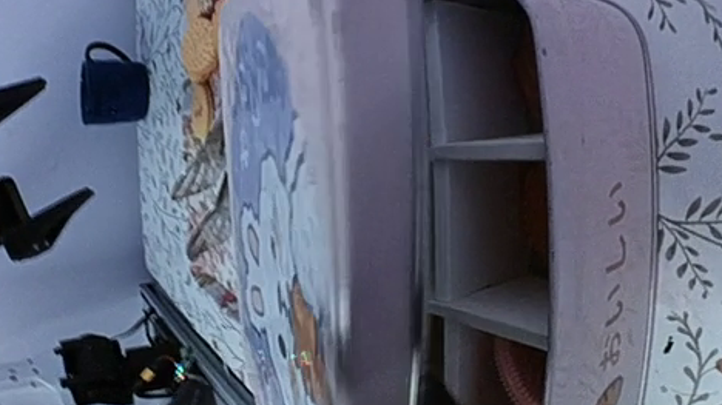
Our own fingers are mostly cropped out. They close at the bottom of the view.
The round golden cookie at x=202, y=102, relative to the gripper: left side or right side?
A) left
B) right
A
Can you tell how far the round golden cookie at x=202, y=102 is from the camera?
A) 44.8 centimetres
B) 21.9 centimetres
A
